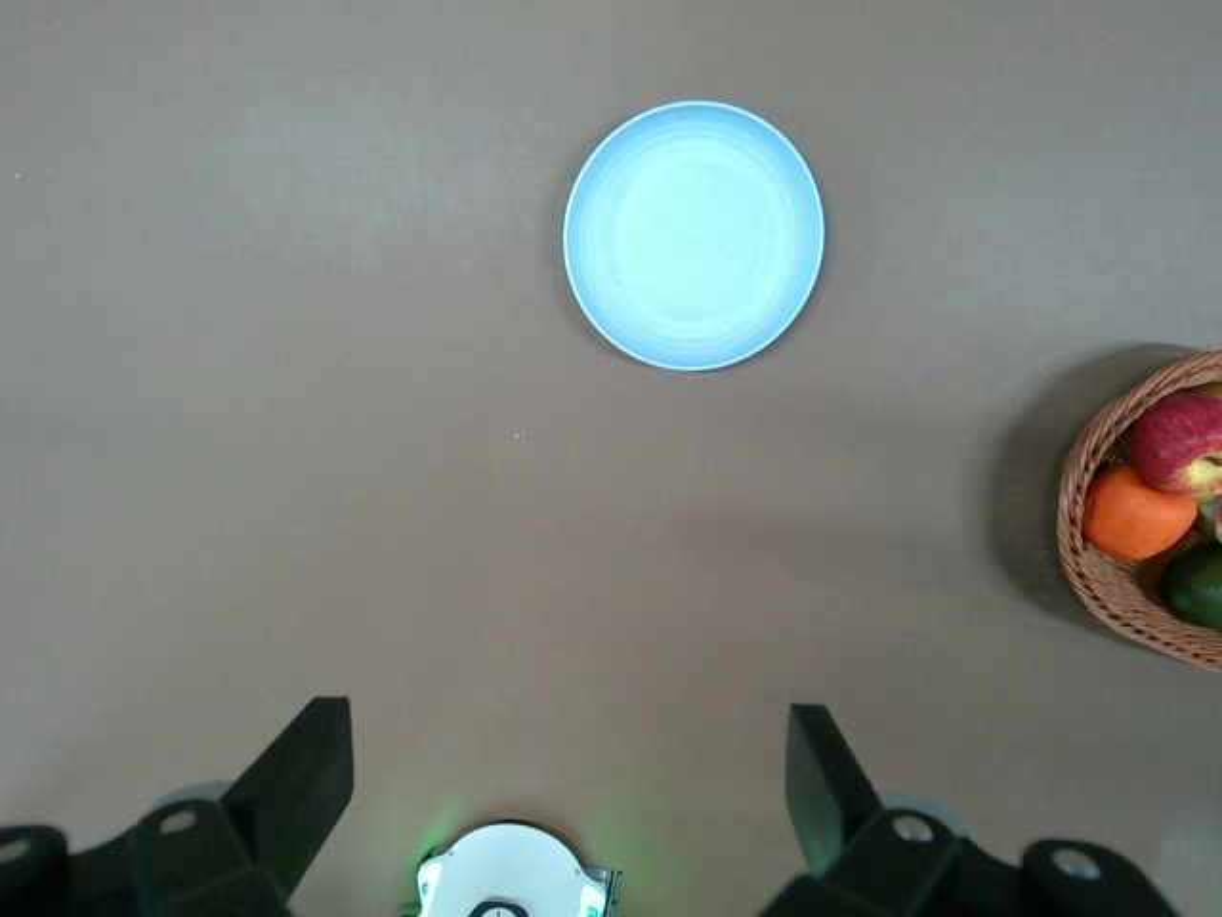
Someone sees this photo reflected in a mirror. Which half, right or left, should they look at to find the apple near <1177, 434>?
[A] right
[B] left
[B] left
To describe the light blue plate near <694, 220> compared to the orange near <1135, 520> in real life, which word is accurate, smaller or bigger?
[A] bigger
[B] smaller
[A] bigger
